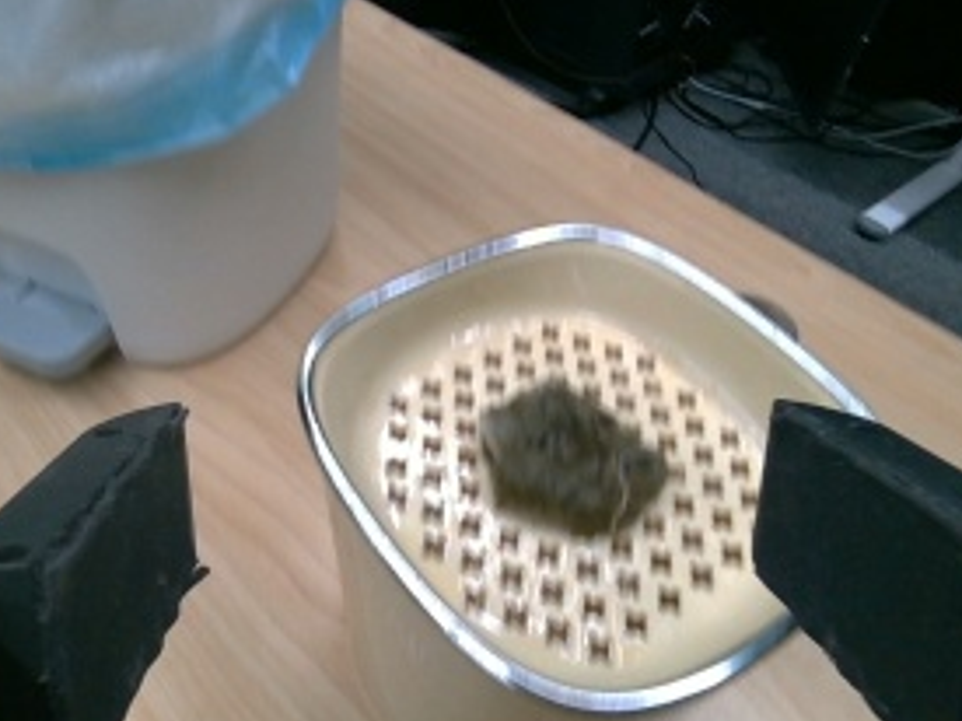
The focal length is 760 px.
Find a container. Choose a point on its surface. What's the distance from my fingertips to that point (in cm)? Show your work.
Where the fingertips would meet: at (468, 432), depth ~ 11.2 cm
Container: at (540, 635), depth ~ 18.9 cm
Ahead = object depth - fingertip depth = 18.9 - 11.2 = 7.7 cm
Right of the fingertips ~ 2.4 cm
Down from the fingertips ~ 5.5 cm
Total distance = sqrt(ahead**2 + right**2 + down**2) = sqrt(7.7**2 + 2.4**2 + 5.5**2) = 9.8 cm
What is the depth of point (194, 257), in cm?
32.9
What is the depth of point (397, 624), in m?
0.206
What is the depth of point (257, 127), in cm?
31.3
